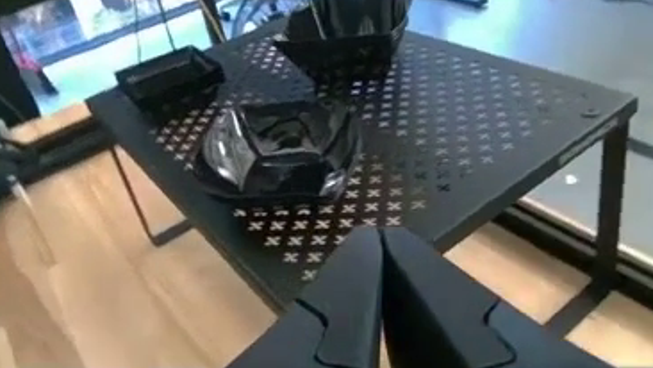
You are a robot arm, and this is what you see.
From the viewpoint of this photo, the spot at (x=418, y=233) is 261 mm away.
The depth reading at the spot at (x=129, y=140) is 383 mm.
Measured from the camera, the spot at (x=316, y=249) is 265 mm away.
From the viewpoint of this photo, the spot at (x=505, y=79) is 356 mm away.
